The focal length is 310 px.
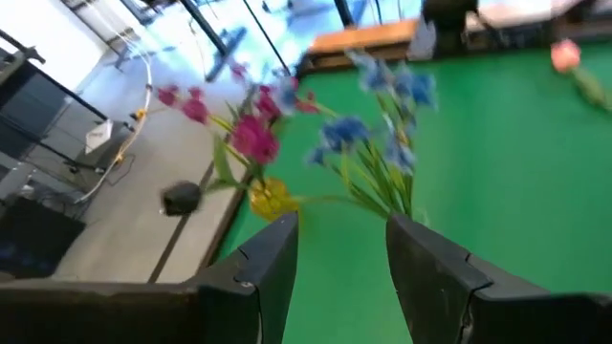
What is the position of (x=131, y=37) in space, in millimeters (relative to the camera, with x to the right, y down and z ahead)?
(-2360, -1830, 4076)

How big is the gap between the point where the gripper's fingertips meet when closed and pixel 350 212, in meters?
0.44

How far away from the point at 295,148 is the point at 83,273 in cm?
226.2

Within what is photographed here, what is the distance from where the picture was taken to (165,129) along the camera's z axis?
2.81 meters

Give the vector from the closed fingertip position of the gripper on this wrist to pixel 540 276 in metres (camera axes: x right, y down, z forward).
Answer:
(0.276, 0.106, 0.269)

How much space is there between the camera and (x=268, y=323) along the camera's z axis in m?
0.07

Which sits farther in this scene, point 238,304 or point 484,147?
point 484,147

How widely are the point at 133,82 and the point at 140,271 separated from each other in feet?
8.90

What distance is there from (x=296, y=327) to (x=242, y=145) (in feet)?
0.96

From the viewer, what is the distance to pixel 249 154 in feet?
1.19

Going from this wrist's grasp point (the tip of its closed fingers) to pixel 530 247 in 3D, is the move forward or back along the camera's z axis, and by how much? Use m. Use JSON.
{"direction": "forward", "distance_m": 0.290}

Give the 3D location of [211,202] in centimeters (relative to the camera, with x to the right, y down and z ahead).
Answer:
(-63.0, 17.3, 200.4)

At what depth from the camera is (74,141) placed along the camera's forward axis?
3160mm

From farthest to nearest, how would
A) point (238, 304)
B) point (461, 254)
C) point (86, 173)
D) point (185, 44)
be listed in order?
point (185, 44)
point (86, 173)
point (461, 254)
point (238, 304)

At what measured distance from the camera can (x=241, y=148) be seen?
1.192ft

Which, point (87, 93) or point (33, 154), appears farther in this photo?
point (87, 93)

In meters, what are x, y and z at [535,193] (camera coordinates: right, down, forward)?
(0.318, 0.026, 0.432)

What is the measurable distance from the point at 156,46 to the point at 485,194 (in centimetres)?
460.3

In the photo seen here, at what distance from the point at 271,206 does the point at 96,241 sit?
239.9cm

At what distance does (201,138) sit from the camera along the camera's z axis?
2483 mm

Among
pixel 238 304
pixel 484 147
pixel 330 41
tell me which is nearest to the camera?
pixel 238 304

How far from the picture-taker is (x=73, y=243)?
2.41 metres

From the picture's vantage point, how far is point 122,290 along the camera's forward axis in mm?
37

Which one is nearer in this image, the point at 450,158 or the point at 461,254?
the point at 461,254

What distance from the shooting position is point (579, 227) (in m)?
0.39

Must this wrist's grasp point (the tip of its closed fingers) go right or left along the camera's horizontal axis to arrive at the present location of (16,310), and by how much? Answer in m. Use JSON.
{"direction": "left", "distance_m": 0.043}

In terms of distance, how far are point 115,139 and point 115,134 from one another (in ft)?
0.20
